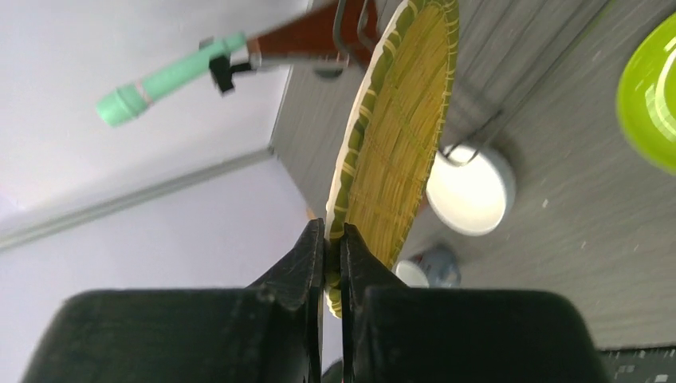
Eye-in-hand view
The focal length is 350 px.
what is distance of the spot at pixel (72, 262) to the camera 795 mm
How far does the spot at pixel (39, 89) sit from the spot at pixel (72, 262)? 444 mm
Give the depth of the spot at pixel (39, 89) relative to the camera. 534 mm
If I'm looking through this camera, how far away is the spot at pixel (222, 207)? 976 mm
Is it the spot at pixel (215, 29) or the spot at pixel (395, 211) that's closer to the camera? The spot at pixel (395, 211)
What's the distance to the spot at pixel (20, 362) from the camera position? 692 mm
